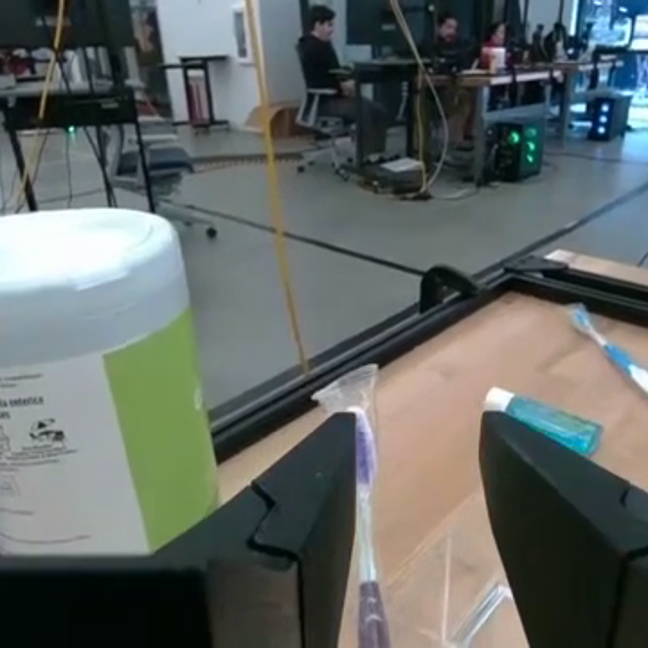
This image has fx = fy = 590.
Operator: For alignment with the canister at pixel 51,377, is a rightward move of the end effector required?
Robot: No
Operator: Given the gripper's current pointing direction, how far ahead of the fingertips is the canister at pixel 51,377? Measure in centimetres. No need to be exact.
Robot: 9 cm
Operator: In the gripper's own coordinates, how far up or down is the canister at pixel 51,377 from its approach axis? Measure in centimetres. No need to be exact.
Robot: Down: 3 cm
